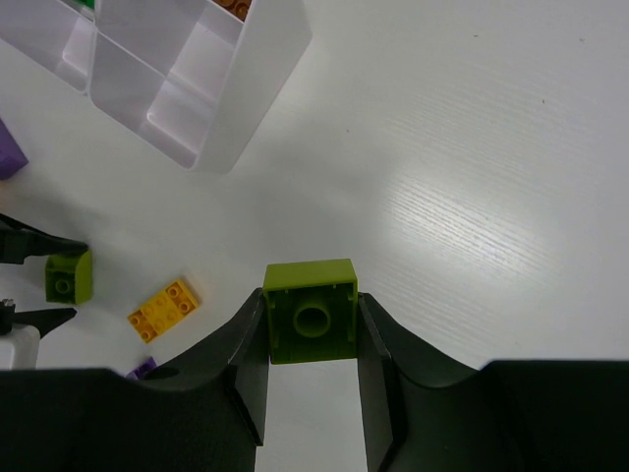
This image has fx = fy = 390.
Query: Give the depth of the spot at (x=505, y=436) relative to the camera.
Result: ~3.8 cm
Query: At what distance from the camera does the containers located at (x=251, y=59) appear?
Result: ~23.7 cm
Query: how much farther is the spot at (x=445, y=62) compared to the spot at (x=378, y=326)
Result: ~20.2 cm
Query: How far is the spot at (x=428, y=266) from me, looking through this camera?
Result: ~32.8 cm
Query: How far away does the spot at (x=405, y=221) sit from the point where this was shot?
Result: ~32.5 cm
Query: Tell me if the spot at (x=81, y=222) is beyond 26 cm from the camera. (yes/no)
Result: yes
